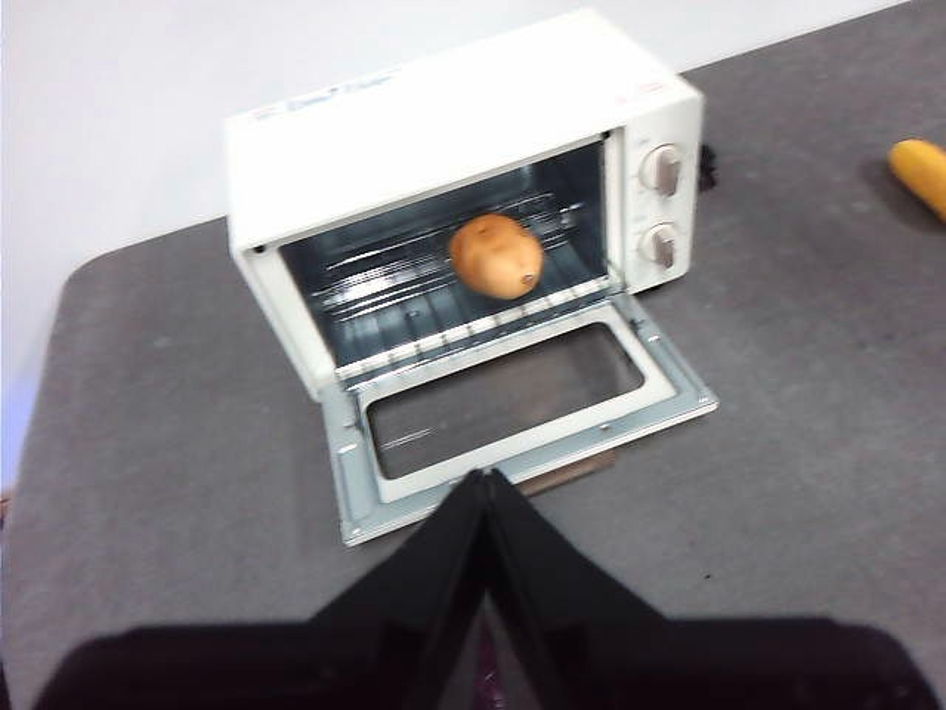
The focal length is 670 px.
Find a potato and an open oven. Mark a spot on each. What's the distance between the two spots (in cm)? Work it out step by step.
Potato: pixel (497, 256), depth ≈ 53.6 cm
Open oven: pixel (442, 119), depth ≈ 53.8 cm
Difference in the image plane ≈ 11.8 cm
Depth difference = 53.8 − 53.6 = 0.2 cm
Straight-line distance = √(difference in the image plane² + depth difference²) = √(11.8² + 0.2²) = 11.8 cm
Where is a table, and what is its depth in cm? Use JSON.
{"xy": [163, 444], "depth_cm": 63.3}
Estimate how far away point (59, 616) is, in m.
0.528
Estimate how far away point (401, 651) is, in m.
0.062
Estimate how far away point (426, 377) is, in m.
0.580
